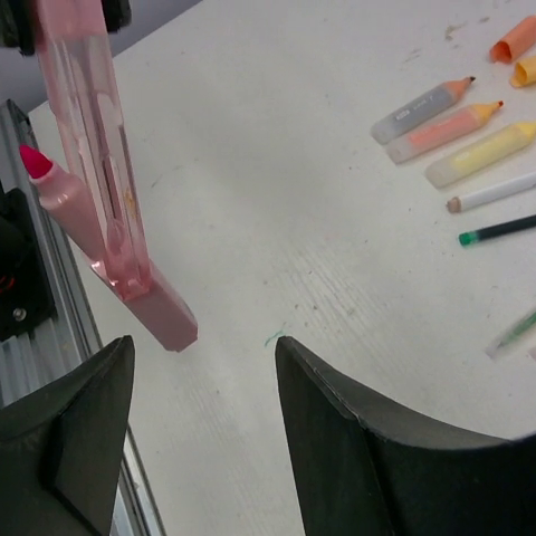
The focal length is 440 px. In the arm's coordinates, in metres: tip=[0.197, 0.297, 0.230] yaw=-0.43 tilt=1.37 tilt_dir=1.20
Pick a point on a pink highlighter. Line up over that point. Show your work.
Pink highlighter: at (66, 25)
Going straight down, the gripper lands at: (298, 425)
Error right in the image ≈ 0.006 m (measured in the arm's xy plane; from this camera angle, the point appears left of the landing spot)
Error up in the image ≈ 0.025 m
Image right, in the arm's axes = (cos(yaw), sin(yaw)) = (cos(-0.43), sin(-0.43)) = (0.909, -0.417)
Image up, in the arm's axes = (-sin(yaw), cos(yaw)) = (0.417, 0.909)
Move = error right × image right + error up × image up = 0.006 × (0.909, -0.417) + 0.025 × (0.417, 0.909) = (0.016, 0.020) m
New position = tip + move = (0.197, 0.297) + (0.016, 0.020) = (0.213, 0.317) m
Distance to move = √(0.016² + 0.020²) = 0.026 m
Lined up to begin with (within 0.02 m)? 0.026 ≥ 0.02, so no
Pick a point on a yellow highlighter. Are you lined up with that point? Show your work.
Yellow highlighter: at (515, 136)
Going straight down, the gripper lands at: (298, 425)
Error right in the image ≈ 0.205 m
Error up in the image ≈ 0.217 m
Image right, in the arm's axes = (cos(yaw), sin(yaw)) = (cos(-0.43), sin(-0.43)) = (0.909, -0.417)
Image up, in the arm's axes = (-sin(yaw), cos(yaw)) = (0.417, 0.909)
Move = error right × image right + error up × image up = 0.205 × (0.909, -0.417) + 0.217 × (0.417, 0.909) = (0.277, 0.112) m
New position = tip + move = (0.197, 0.297) + (0.277, 0.112) = (0.474, 0.409) m
Distance to move = √(0.277² + 0.112²) = 0.299 m
Lined up (within 0.02 m)? 0.299 ≥ 0.02, so no
